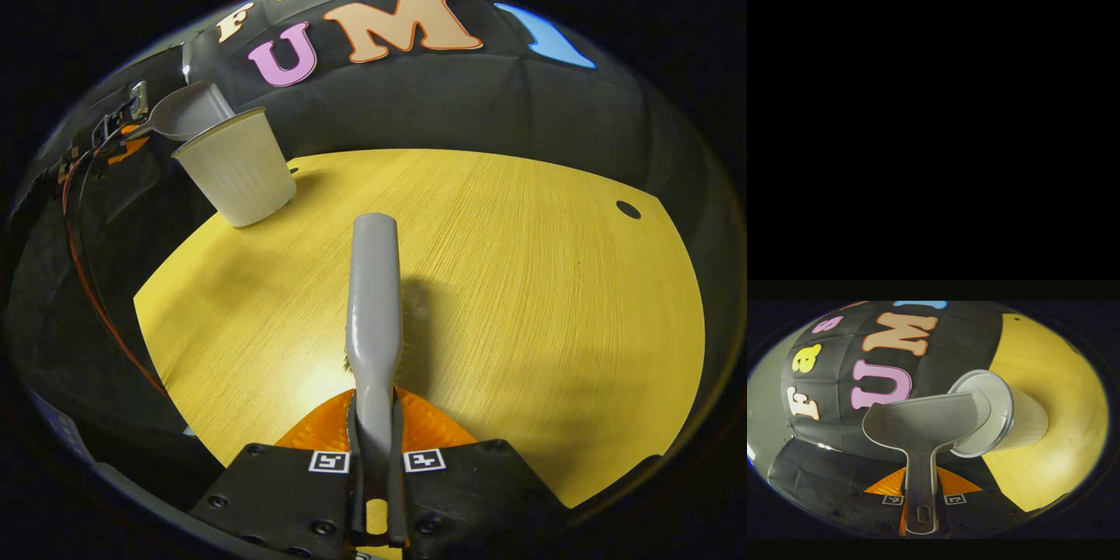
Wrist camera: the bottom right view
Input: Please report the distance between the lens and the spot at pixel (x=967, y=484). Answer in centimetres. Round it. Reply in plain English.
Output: From the viewpoint of this photo, the spot at pixel (x=967, y=484) is 9 cm away.
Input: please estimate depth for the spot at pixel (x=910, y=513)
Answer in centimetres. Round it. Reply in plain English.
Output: The spot at pixel (x=910, y=513) has a depth from the camera of 7 cm.
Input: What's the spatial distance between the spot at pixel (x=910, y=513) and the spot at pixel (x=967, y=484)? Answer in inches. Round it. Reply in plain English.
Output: Taking depth into account, the spot at pixel (x=910, y=513) and the spot at pixel (x=967, y=484) are 2 in apart.
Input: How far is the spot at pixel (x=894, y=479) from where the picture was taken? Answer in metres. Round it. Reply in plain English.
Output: The spot at pixel (x=894, y=479) has a depth from the camera of 0.10 m.
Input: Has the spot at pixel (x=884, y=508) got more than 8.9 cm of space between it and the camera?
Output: No
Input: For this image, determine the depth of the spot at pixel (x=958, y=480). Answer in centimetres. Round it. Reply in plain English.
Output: The spot at pixel (x=958, y=480) has a depth from the camera of 10 cm.
